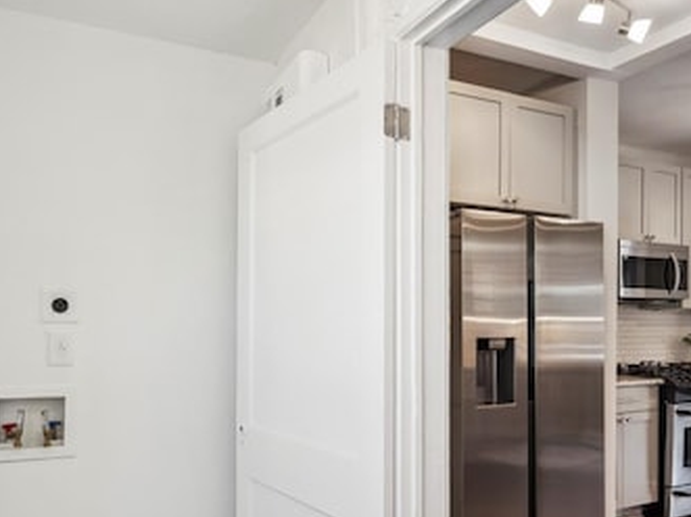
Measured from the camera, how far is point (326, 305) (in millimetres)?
1812

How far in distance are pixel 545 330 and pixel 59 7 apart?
254 centimetres

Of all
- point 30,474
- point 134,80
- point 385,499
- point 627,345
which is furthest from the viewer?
point 627,345

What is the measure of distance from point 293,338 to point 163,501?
2.97 feet

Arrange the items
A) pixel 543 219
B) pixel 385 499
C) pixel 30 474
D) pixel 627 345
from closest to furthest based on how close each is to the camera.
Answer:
1. pixel 385 499
2. pixel 30 474
3. pixel 543 219
4. pixel 627 345

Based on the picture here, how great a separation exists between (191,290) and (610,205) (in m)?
2.48

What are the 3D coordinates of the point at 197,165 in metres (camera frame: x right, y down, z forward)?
(-0.60, -0.36, 2.42)

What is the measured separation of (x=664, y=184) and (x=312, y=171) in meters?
3.74

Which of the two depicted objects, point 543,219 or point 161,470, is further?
point 543,219

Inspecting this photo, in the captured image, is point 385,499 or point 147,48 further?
point 147,48

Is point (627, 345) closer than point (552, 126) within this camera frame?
No

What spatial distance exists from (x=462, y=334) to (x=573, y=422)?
0.84 m

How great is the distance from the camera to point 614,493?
3.67 metres

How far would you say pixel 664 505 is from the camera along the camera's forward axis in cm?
397

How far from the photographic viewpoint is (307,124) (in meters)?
1.97

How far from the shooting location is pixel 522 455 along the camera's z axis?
292cm

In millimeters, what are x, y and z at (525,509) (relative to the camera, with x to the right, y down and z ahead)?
(861, 1229, 2909)

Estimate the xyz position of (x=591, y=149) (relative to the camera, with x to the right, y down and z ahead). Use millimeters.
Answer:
(1339, -581, 3600)

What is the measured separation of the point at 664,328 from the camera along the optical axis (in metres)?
5.04

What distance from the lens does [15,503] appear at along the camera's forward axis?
1.93 m

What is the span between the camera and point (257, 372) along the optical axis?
2130 millimetres

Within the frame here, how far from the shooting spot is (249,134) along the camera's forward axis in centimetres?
228

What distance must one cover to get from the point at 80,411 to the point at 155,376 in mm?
306
